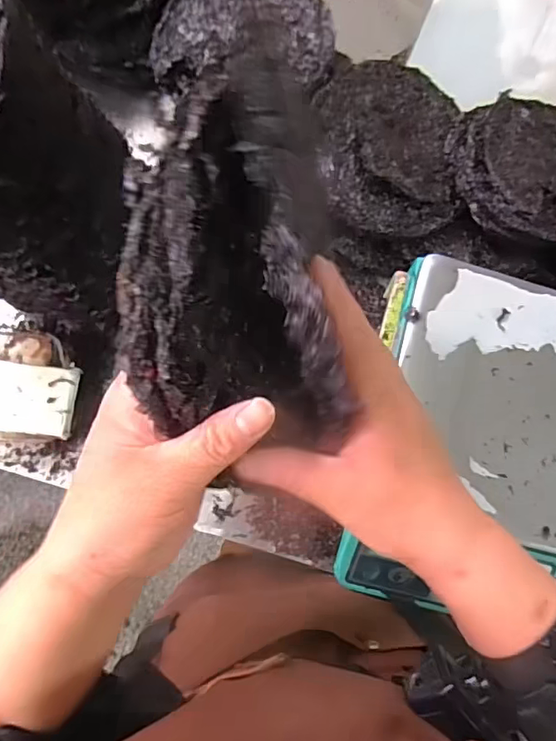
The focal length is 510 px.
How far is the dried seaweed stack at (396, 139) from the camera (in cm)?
59.8
